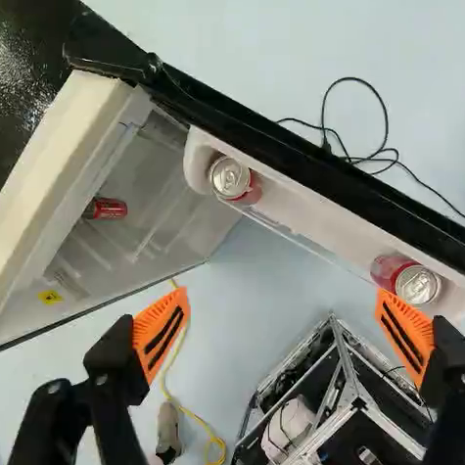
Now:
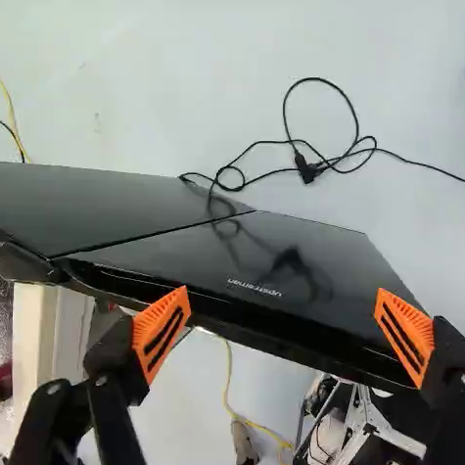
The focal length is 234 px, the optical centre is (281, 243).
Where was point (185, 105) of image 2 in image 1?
[229, 56]
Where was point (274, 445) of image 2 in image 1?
[203, 439]
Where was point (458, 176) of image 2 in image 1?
[456, 208]
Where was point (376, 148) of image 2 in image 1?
[397, 161]
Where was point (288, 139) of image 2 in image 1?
[320, 126]
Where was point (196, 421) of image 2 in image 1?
hidden
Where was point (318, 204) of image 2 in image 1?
hidden
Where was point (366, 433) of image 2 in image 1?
[353, 409]
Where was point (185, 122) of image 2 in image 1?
[223, 73]
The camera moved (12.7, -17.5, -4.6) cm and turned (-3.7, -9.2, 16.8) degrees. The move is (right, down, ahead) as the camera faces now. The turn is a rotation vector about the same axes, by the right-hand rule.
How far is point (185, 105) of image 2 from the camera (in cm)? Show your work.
Match in image 1: (229, 56)
Lens distortion: small
Corrected for the turn = (229, 56) rotated by (3.7, 9.2, -16.8) degrees = (211, 57)
Shift in y = 57 − 105 = -48 px
Pixels from centre = 57 − 243 = -186 px
Depth = (focal length × move down − pixels from centre × move ahead) ÷ shift = (234 × (-17.5) − (-186) × (-4.6)) ÷ (-48) = (-4095 − 855.6) ÷ (-48) = -4950.6 ÷ (-48) = 103.1 cm
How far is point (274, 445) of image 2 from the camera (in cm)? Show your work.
Match in image 1: (203, 439)
Lens distortion: small
Corrected for the turn = (203, 439) rotated by (3.7, 9.2, -16.8) degrees = (298, 419)
Shift in y = 419 − 445 = -26 px
Pixels from centre = 419 − 243 = 176 px
Depth = (focal length × move down − pixels from centre × move ahead) ÷ shift = (234 × (-17.5) − 176 × (-4.6)) ÷ (-26) = (-4095 − (-809.6)) ÷ (-26) = -3285.4 ÷ (-26) = 126.4 cm
